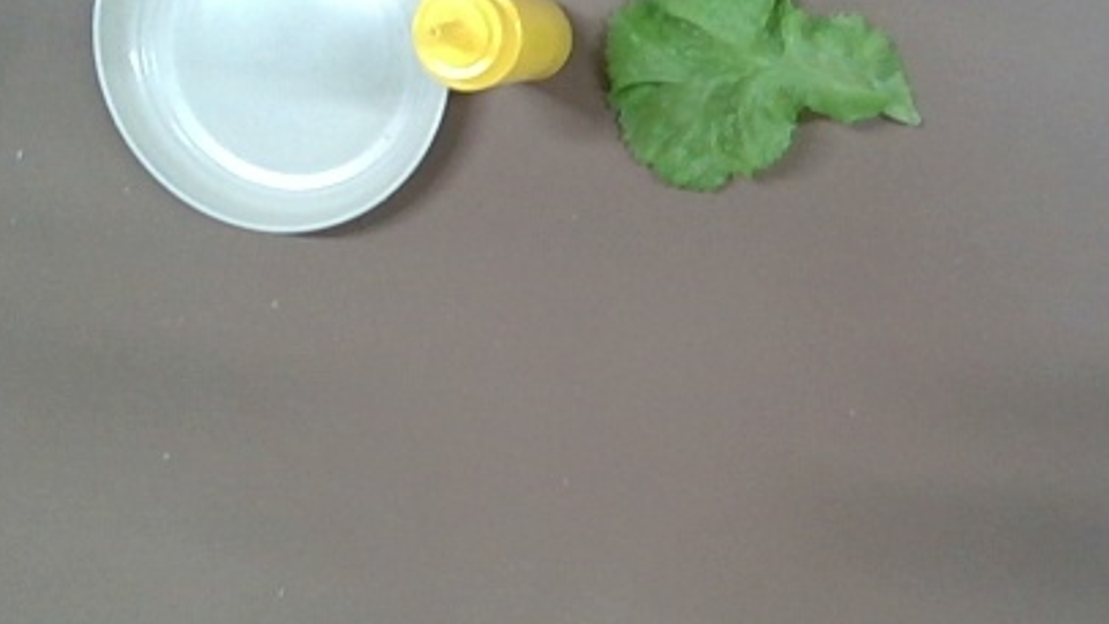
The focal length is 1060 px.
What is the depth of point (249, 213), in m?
0.592
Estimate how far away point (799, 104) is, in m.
0.555
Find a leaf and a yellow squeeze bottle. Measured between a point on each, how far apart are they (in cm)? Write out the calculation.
Leaf: at (717, 66), depth: about 56.5 cm
Yellow squeeze bottle: at (480, 31), depth: about 43.2 cm
Gap in the image plane: about 10.4 cm
Depth gap = 56.5 - 43.2 = 13.3 cm
Distance = sqrt(gap in the image plane^2 + depth gap^2) = sqrt(10.4^2 + 13.3^2) = 16.9 cm
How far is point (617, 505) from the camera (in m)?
0.633
